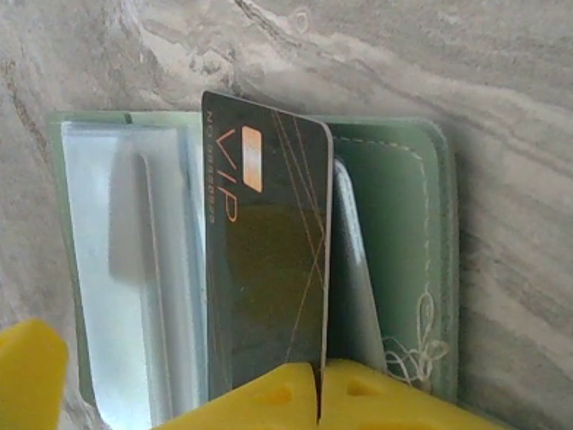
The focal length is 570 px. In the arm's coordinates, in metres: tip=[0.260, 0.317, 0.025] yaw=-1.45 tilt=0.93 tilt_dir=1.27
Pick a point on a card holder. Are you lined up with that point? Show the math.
Card holder: at (406, 213)
Going straight down, the gripper lands at: (364, 373)
Error right in the picture: about 0.013 m
Error up in the picture: about 0.031 m
Picture right, in the arm's axes = (cos(yaw), sin(yaw)) = (cos(-1.45), sin(-1.45)) = (0.121, -0.993)
Picture up, in the arm's axes = (-sin(yaw), cos(yaw)) = (0.993, 0.121)
Move = error right * picture right + error up * picture up = 0.013 * (0.121, -0.993) + 0.031 * (0.993, 0.121) = (0.032, -0.009) m
Goal = tip + move = (0.260, 0.317) + (0.032, -0.009) = (0.292, 0.308) m
Length of the move = sqrt(0.032^2 + (-0.009)^2) = 0.033 m
Lined up (within 0.02 m)? 0.033 >= 0.02, so no
